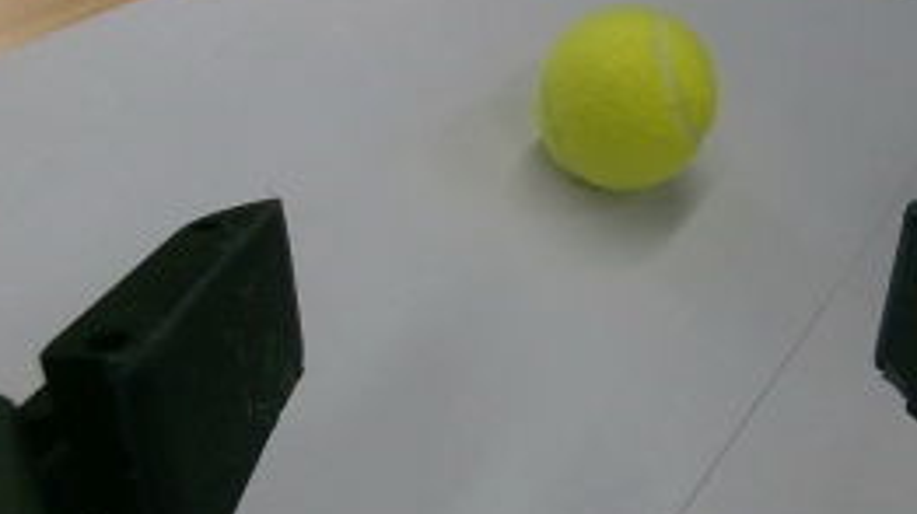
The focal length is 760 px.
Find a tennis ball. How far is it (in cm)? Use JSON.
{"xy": [628, 89], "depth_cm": 25.7}
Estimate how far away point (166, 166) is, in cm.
27.1
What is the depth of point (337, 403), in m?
0.228
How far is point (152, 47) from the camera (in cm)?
30.7
